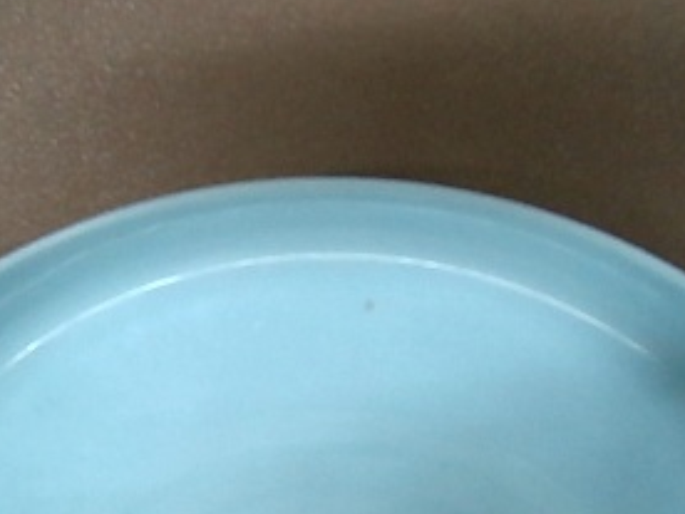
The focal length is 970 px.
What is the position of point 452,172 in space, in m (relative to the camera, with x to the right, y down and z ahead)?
(0.016, -0.012, 0.142)

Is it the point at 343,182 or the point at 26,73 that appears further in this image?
the point at 26,73

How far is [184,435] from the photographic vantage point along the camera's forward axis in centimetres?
14.4

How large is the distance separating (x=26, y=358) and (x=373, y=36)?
68mm

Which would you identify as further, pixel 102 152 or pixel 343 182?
pixel 102 152

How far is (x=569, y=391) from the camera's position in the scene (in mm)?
139

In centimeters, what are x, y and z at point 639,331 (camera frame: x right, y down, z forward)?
(4.1, 1.0, 13.3)

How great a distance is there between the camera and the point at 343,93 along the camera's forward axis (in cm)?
14.1

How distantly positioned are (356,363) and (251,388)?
0.016m

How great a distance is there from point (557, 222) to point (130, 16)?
0.067 m

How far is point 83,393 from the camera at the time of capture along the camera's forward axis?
14.3cm

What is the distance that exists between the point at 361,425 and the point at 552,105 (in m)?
0.054

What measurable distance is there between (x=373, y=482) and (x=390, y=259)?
0.035 m

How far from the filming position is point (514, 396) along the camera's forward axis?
0.460 ft

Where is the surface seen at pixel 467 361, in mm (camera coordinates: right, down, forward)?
(18, 15, 140)

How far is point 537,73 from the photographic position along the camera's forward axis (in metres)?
0.140

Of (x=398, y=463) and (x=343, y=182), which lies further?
(x=398, y=463)

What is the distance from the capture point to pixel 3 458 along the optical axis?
0.145 m

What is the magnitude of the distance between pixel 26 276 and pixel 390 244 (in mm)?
49

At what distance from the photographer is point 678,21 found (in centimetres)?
13.8

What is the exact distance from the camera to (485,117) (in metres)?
0.141
